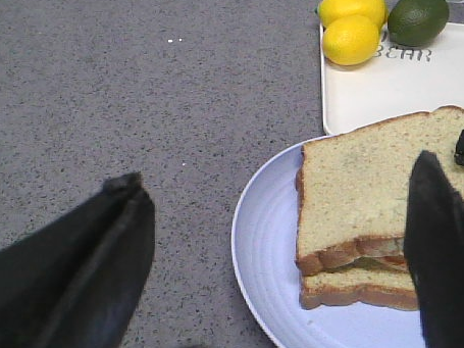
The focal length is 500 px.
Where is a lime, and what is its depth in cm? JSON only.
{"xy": [418, 16], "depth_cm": 60.5}
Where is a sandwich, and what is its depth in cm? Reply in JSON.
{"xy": [382, 186], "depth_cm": 35.2}
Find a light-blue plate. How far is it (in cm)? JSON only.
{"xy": [271, 236], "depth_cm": 38.1}
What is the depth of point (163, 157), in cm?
44.9
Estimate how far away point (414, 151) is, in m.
0.359
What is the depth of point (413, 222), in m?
0.108
